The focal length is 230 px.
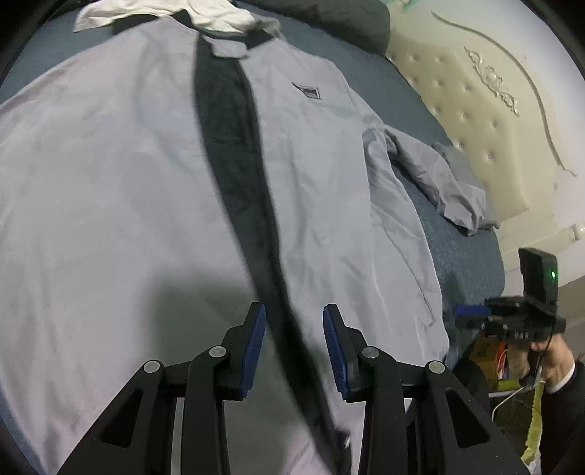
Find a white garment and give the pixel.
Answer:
[205,14]

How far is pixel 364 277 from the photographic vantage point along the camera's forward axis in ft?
0.69

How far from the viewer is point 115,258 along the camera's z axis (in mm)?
115

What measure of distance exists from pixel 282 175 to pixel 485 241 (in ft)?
2.26

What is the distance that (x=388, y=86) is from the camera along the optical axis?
0.60 metres

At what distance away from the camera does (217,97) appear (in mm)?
201

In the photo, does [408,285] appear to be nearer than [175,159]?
No

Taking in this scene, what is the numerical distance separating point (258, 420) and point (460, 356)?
1.230 ft

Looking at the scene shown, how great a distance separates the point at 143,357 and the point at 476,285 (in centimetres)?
60.4

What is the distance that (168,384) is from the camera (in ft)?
0.20

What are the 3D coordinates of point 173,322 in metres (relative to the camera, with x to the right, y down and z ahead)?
(-0.076, 0.047, 0.124)

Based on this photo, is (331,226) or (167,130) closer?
(167,130)

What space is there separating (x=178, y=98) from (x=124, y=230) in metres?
0.14

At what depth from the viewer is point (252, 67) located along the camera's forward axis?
25.0 centimetres

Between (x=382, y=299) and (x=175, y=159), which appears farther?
(x=382, y=299)

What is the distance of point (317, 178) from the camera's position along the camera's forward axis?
0.23 meters

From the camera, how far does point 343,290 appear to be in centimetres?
19.7

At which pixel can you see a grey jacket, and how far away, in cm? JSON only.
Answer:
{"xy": [128, 175], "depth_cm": 13.0}

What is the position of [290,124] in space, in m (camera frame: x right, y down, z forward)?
(-0.004, -0.149, 0.241)

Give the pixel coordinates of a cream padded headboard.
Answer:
(475, 109)
